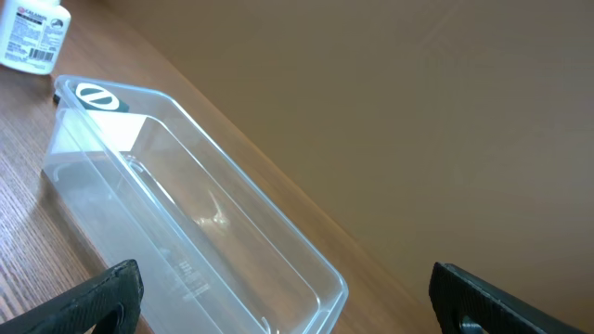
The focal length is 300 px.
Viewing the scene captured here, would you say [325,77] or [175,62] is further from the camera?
[175,62]

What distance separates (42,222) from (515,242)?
2.158 ft

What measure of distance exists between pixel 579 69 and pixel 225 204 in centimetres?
53.8

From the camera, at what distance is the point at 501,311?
0.066m

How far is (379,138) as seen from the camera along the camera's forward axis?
0.584 m

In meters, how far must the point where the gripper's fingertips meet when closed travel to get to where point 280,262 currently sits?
0.323

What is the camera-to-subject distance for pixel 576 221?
1.549 feet

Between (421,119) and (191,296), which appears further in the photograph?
(421,119)

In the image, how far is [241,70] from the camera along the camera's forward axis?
0.696m

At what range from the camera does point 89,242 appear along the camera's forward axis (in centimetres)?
27.1

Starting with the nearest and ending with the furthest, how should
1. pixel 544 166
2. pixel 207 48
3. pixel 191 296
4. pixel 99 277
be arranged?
pixel 99 277
pixel 191 296
pixel 544 166
pixel 207 48

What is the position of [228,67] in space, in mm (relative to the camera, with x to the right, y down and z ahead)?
(-154, -233, 709)

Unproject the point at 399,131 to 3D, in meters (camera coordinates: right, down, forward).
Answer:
(0.198, -0.065, 0.565)

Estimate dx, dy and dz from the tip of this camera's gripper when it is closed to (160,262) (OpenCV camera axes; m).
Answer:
(-0.108, 0.042, 0.146)

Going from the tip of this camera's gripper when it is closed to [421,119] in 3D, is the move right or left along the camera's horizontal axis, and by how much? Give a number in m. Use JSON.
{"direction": "right", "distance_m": 0.231}

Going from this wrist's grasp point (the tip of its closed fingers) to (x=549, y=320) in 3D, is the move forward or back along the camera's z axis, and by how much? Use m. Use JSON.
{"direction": "back", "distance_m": 0.034}

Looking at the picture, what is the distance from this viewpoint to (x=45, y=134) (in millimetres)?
337

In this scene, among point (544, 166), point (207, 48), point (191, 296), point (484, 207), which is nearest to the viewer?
point (191, 296)

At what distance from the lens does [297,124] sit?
655mm

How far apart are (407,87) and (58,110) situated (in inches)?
20.08

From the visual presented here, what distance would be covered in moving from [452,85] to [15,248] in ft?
1.954

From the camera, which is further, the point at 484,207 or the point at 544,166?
the point at 484,207

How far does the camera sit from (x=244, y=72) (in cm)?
69.5

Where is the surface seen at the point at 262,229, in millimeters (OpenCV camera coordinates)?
(-35, 69, 327)

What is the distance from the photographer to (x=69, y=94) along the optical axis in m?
0.260

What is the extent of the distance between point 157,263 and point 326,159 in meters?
0.443

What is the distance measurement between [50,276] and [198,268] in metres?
0.114
